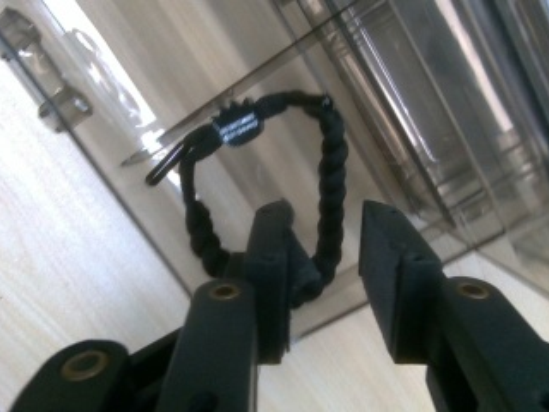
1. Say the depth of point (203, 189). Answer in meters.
Approximately 0.166 meters.
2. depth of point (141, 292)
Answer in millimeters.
Approximately 176 millimeters.
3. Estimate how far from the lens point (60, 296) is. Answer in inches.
It's roughly 7.0 inches from the lens.
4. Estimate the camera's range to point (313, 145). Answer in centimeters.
Around 15.9 centimeters.
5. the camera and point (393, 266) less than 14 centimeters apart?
yep
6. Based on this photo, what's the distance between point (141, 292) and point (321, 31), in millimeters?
The distance is about 140 millimeters.
